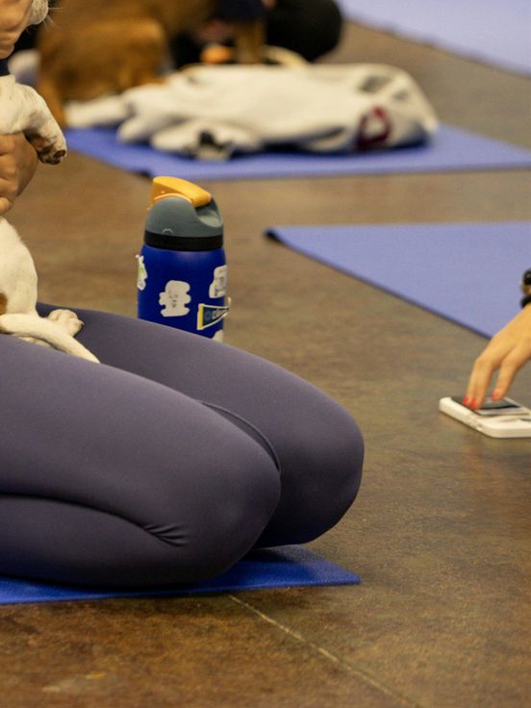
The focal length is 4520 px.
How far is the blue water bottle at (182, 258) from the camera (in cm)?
445.3
